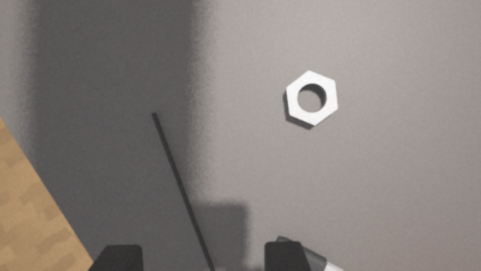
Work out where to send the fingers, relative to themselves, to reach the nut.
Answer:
71 mm right / 37 mm up / 147 mm forward.
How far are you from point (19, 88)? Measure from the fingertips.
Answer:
261 mm.
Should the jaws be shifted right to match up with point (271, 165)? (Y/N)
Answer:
Y.
